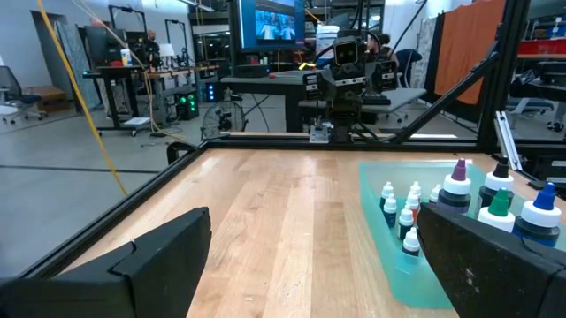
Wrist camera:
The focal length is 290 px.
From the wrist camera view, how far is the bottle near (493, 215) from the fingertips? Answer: ~24.0 centimetres.
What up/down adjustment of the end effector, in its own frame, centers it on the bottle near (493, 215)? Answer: 8.1 centimetres down.
